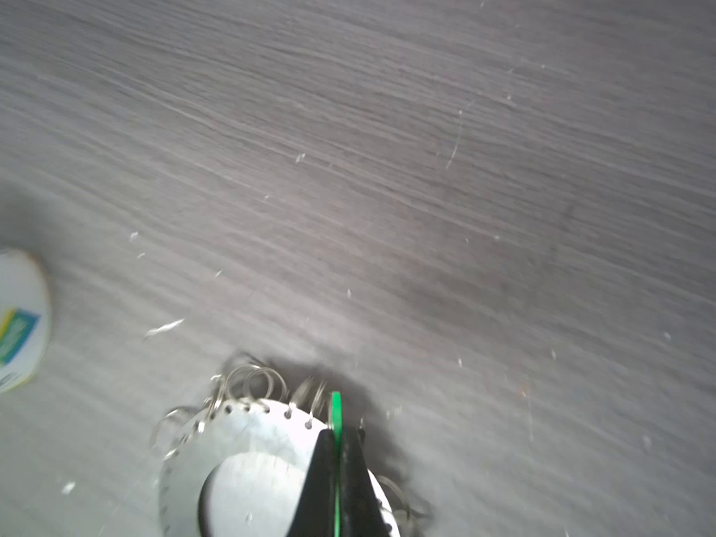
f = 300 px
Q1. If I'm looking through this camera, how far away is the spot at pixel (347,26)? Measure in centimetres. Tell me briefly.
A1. Approximately 16.9 cm.

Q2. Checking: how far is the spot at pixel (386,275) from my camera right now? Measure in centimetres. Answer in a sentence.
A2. The depth is 16.3 cm.

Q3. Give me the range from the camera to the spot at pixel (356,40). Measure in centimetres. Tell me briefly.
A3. Approximately 16.9 cm.

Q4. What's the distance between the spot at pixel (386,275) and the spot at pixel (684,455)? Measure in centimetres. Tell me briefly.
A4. Looks like 15.7 cm.

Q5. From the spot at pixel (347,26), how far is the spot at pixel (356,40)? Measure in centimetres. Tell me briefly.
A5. Approximately 0.9 cm.

